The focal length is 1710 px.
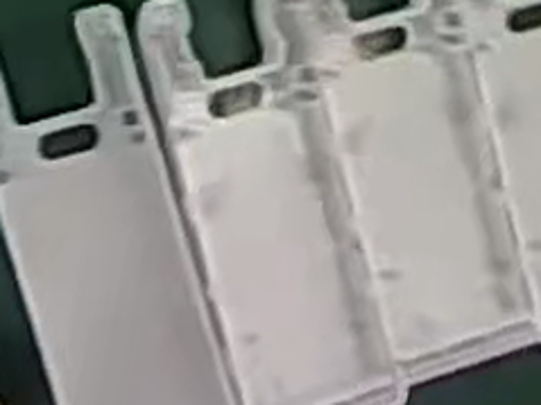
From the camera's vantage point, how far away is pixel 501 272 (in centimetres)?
42.0

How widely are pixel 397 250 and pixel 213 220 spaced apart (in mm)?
48

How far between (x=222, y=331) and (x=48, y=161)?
0.056 m

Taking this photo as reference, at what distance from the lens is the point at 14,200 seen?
1.258 feet

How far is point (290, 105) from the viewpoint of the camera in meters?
0.398

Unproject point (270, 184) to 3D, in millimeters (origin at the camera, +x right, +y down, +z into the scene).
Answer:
(0, -4, 398)

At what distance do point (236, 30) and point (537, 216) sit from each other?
0.295ft

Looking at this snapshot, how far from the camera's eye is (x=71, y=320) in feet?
1.287

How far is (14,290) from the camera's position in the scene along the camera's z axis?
38.4 cm

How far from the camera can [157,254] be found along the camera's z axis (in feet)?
1.311

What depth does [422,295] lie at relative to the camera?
0.414m

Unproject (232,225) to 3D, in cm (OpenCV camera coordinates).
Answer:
(-0.9, 0.5, 39.4)

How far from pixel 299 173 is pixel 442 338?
55 millimetres

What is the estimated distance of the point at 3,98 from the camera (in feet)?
1.254

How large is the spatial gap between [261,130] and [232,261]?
0.031 m

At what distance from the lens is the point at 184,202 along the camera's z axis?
388 mm

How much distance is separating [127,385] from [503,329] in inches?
3.59

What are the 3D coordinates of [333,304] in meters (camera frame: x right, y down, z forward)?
(0.015, 0.024, 0.406)
